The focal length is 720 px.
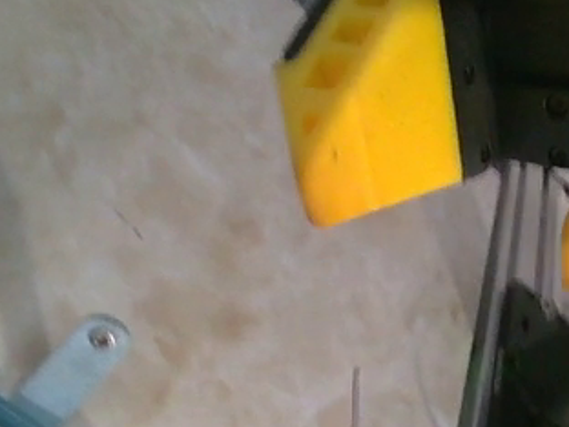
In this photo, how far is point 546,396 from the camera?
430 mm

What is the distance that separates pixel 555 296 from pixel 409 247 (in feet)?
0.529

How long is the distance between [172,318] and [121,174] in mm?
89

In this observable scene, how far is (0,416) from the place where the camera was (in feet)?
0.895

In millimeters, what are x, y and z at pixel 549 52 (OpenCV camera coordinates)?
(66, -40, 179)

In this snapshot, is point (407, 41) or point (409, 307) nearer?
point (407, 41)

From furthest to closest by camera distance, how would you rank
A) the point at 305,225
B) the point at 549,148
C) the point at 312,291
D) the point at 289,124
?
the point at 305,225 → the point at 312,291 → the point at 549,148 → the point at 289,124

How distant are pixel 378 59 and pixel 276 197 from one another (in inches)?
11.96

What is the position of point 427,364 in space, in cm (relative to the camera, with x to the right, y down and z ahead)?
(8.9, 9.4, 43.6)

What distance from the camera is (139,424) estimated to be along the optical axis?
12.21 inches

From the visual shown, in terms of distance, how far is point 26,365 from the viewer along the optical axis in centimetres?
30.0

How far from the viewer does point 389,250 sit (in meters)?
0.486

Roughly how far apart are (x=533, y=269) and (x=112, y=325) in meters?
0.393

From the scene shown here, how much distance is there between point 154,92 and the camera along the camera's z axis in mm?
454

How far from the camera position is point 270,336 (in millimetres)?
382

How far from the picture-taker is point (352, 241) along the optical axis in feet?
1.546

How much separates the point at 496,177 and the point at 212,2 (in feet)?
0.941

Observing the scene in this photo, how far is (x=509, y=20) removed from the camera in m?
0.182

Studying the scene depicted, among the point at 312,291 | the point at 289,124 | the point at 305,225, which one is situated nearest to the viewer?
the point at 289,124

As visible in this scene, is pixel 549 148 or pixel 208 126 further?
pixel 208 126

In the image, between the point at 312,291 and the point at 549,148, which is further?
the point at 312,291

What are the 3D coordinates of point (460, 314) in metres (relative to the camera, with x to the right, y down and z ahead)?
(0.122, 0.070, 0.486)

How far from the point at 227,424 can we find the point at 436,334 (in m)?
0.179
